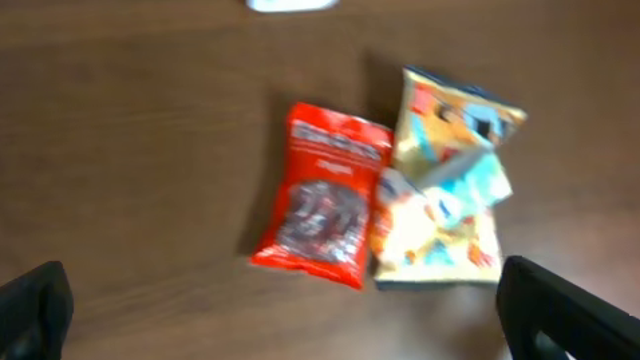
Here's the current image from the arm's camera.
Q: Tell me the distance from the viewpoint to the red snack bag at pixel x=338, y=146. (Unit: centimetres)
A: ~41.9 centimetres
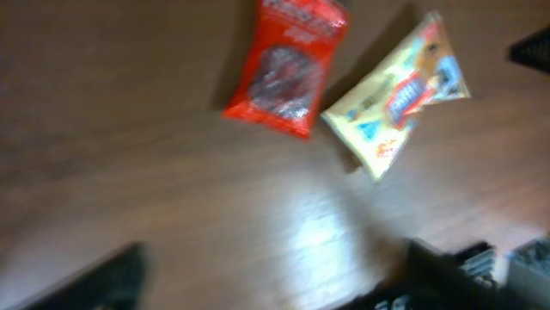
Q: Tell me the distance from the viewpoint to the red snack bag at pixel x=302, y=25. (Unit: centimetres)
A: ~30.2 centimetres
